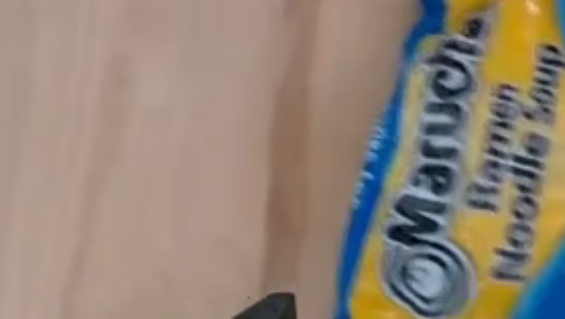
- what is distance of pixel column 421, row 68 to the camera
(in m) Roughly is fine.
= 0.16
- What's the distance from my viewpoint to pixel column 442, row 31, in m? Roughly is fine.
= 0.17
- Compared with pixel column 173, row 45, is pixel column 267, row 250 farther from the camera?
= No
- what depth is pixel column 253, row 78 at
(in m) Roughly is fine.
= 0.19
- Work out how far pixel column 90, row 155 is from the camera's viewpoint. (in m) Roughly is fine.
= 0.18
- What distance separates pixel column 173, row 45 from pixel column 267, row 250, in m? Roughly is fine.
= 0.07
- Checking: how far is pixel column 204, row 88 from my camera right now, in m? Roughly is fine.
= 0.19
